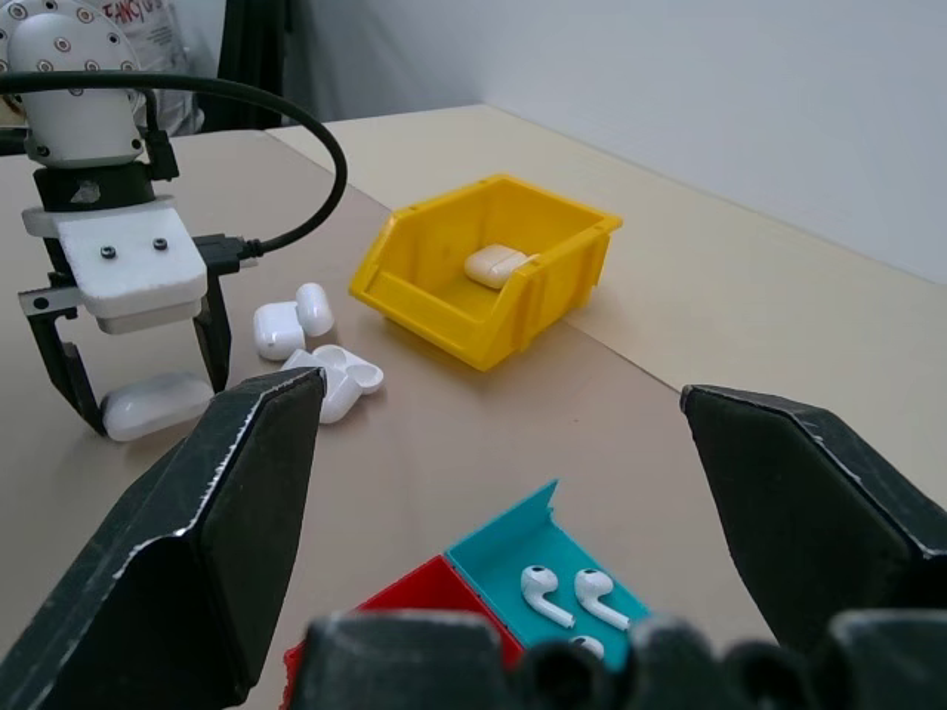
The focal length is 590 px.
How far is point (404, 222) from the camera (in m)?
0.41
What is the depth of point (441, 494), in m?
0.30
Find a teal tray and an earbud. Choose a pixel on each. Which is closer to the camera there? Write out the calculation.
Teal tray: at (524, 539), depth ~ 28.0 cm
Earbud: at (537, 580), depth ~ 25.4 cm
Comparison: 25.4 < 28.0
Answer: earbud
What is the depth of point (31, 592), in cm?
23.7
